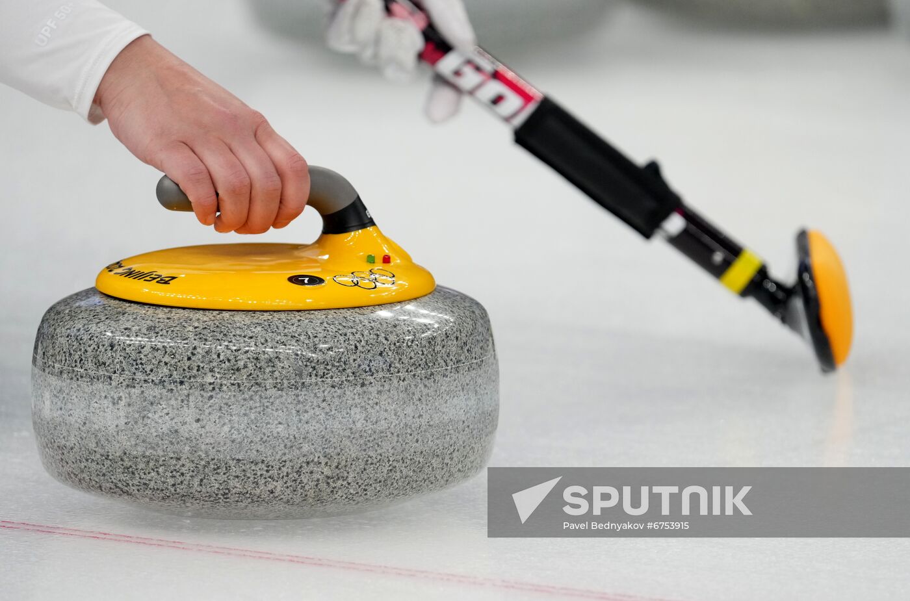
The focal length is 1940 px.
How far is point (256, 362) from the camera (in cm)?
114.7
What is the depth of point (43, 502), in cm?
129.6
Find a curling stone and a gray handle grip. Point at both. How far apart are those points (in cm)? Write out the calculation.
Curling stone: at (268, 375), depth: about 114.7 cm
Gray handle grip: at (320, 199), depth: about 124.5 cm
Difference across the image: about 11.2 cm
Depth difference = 124.5 - 114.7 = 9.8 cm
Straight-line distance = sqrt(difference across the image^2 + depth difference^2) = sqrt(11.2^2 + 9.8^2) = 14.9 cm
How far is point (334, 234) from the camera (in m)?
1.252
